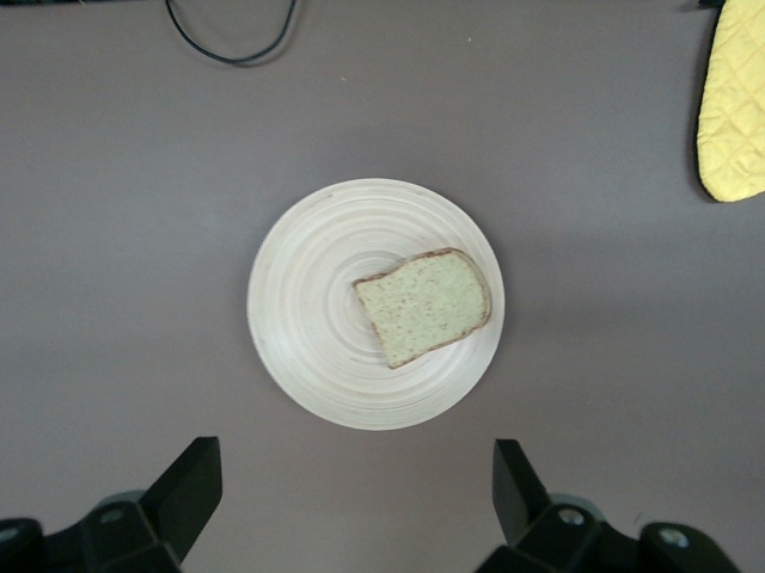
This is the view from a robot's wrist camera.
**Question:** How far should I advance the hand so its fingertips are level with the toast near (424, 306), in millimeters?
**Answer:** About 385 mm.

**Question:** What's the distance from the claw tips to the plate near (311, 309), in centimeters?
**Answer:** It measures 41.5 cm.

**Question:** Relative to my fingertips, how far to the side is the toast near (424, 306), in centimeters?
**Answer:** 5.5 cm right, approximately.

